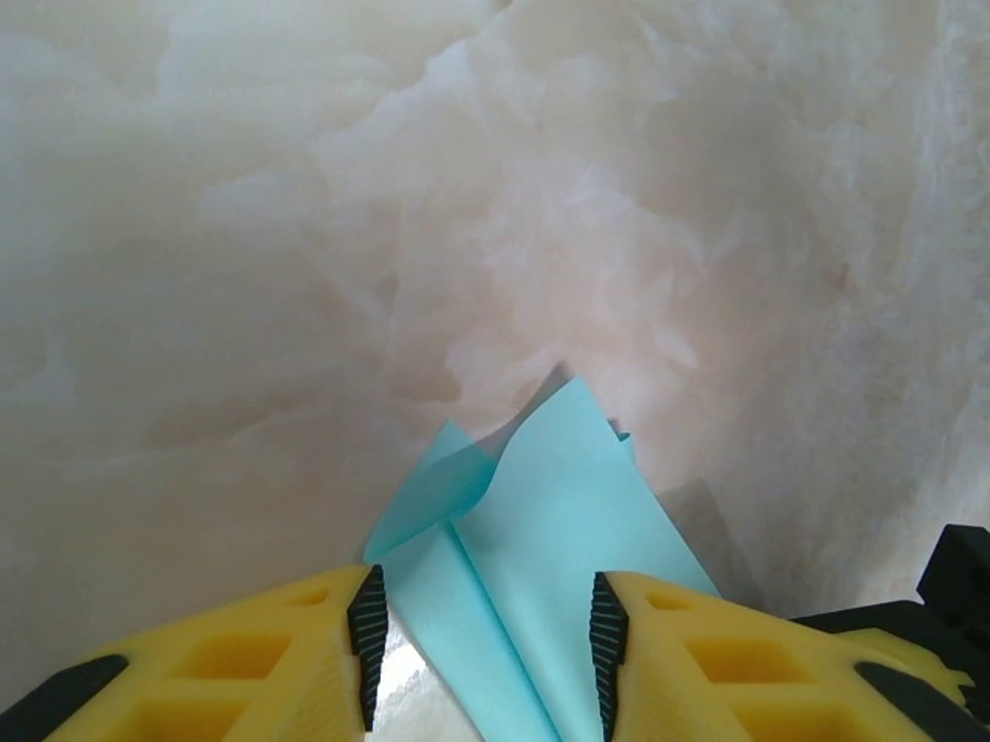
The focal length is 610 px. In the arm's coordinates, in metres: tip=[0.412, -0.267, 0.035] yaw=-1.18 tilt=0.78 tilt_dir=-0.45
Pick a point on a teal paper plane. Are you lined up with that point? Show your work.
Teal paper plane: pixel (543, 524)
Going straight down, the gripper lands at: (432, 572)
Error right in the image ≈ 0.024 m
Error up in the image ≈ 0.006 m
Image right, in the arm's axes = (cos(yaw), sin(yaw)) = (cos(-1.18), sin(-1.18)) = (0.381, -0.925)
Image up, in the arm's axes = (-sin(yaw), cos(yaw)) = (0.925, 0.381)
Move = error right * image right + error up * image up = 0.024 * (0.381, -0.925) + 0.006 * (0.925, 0.381) = (0.015, -0.020) m
Goal = tip + move = (0.412, -0.267) + (0.015, -0.020) = (0.427, -0.287) m
Distance to move = sqrt(0.015^2 + (-0.020)^2) = 0.025 m
Lined up (within 0.02 m)? 0.025 >= 0.02, so no
